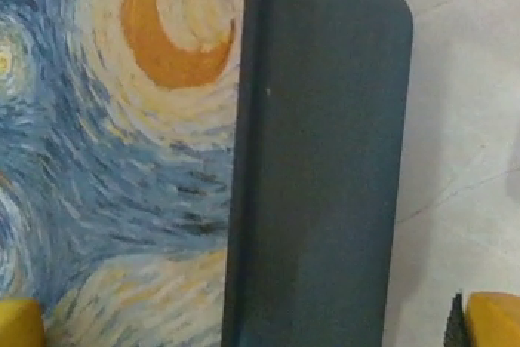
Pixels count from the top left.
From the hand's current position, the blue swirly tin seen at x=0, y=122 is to the left.
The approach depth from the fingertips to the blue swirly tin seen at x=0, y=122 is about 2.2 cm.
In the gripper frame, the vertical correction needed to align with the blue swirly tin seen at x=0, y=122 is 2.5 cm up.
